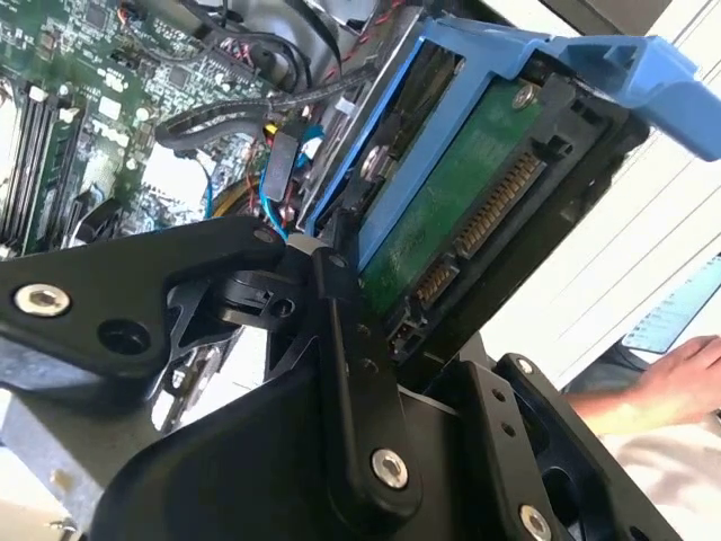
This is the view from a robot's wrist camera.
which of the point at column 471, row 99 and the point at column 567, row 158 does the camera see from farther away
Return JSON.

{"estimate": "point at column 471, row 99"}

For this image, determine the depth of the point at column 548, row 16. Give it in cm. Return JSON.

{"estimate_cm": 16.0}

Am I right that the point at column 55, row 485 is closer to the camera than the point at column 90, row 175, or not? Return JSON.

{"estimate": true}

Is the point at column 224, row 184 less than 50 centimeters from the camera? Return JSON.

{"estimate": true}

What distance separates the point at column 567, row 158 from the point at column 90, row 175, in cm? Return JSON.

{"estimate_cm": 36.7}

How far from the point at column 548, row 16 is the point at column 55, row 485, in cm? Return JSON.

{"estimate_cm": 19.2}

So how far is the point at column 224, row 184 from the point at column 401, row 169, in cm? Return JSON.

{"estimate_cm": 24.5}

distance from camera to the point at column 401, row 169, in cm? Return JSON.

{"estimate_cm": 13.4}

